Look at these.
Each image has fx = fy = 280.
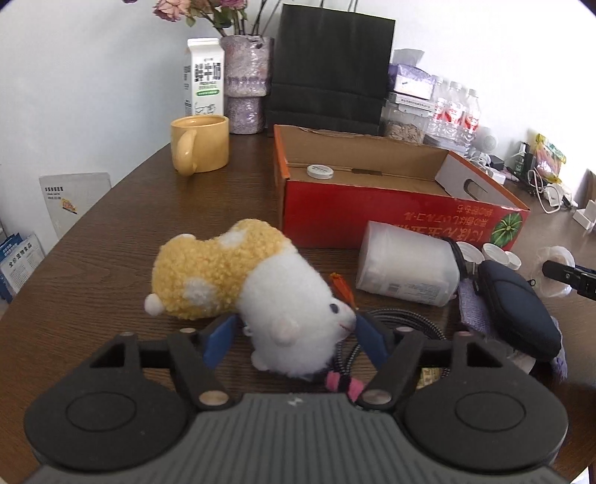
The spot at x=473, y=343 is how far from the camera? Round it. 8 centimeters
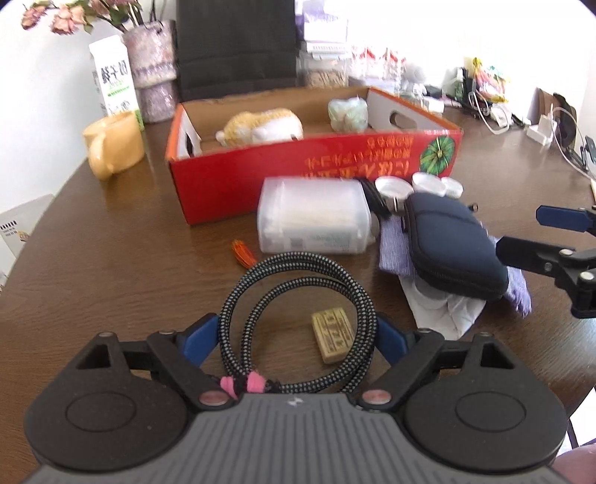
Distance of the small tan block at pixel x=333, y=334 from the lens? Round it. 16 centimeters
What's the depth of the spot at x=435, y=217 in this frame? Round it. 18 centimeters
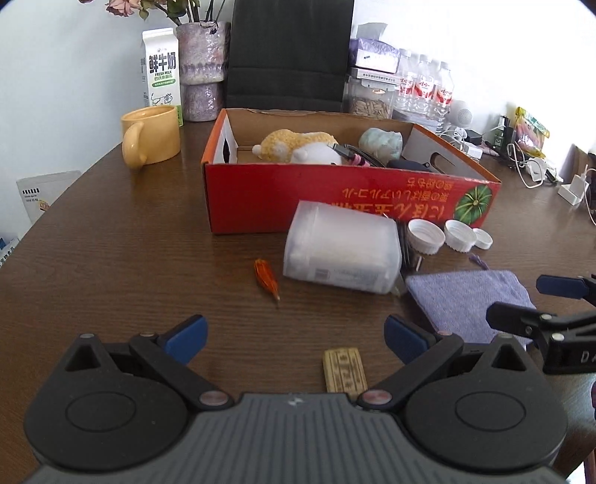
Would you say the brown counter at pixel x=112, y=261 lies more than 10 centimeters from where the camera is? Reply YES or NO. YES
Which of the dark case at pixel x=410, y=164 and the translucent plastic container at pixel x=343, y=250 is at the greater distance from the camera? the dark case
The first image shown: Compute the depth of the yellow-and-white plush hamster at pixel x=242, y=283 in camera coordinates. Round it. 15 centimeters
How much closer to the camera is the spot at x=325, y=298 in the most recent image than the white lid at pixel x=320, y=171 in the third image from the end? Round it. 21 centimeters
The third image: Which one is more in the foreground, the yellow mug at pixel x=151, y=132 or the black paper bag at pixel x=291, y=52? the yellow mug
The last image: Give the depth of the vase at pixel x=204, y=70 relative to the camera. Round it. 48 centimeters
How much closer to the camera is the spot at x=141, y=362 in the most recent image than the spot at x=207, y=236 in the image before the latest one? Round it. 17 centimeters
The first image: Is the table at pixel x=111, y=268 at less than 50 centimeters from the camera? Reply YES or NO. YES
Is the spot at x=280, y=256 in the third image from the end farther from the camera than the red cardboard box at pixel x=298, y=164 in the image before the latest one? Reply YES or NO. NO
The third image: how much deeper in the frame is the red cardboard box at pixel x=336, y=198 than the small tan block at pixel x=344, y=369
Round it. 9 centimeters
